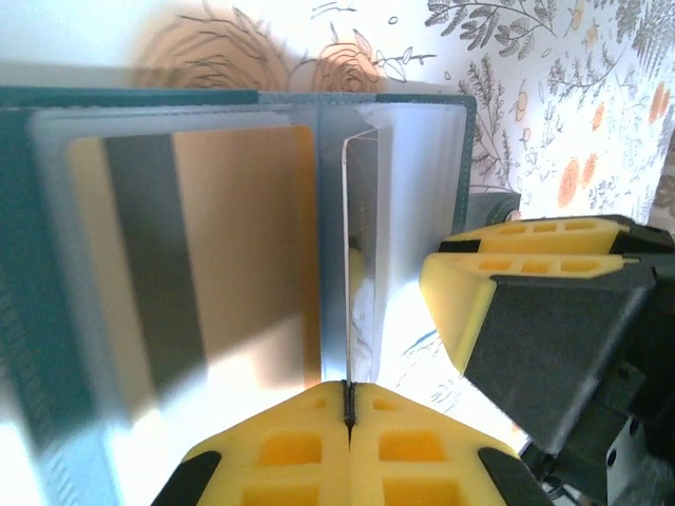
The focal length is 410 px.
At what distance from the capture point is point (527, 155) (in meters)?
0.221

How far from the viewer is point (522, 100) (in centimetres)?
20.0

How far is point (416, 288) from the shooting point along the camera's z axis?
16.5cm

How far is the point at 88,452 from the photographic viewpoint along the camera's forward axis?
8.6 cm

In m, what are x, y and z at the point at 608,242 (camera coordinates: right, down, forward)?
(0.090, -0.004, 0.138)

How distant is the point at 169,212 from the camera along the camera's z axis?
0.085 meters

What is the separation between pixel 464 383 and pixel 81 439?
20.7 cm

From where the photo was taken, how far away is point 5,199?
65 millimetres

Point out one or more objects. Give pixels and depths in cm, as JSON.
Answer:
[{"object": "thin grey card", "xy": [361, 265], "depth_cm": 13.1}]

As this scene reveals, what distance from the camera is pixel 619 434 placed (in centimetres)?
11.4

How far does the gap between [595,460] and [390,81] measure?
0.429ft

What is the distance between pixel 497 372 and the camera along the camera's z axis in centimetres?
12.6

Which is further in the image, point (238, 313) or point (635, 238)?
point (635, 238)

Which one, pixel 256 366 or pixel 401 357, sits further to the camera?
pixel 401 357

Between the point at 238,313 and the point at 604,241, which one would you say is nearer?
the point at 238,313

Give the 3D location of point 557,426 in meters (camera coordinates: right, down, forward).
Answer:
(0.064, 0.051, 0.120)

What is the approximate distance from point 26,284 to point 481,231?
14.9 centimetres

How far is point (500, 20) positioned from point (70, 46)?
0.159m
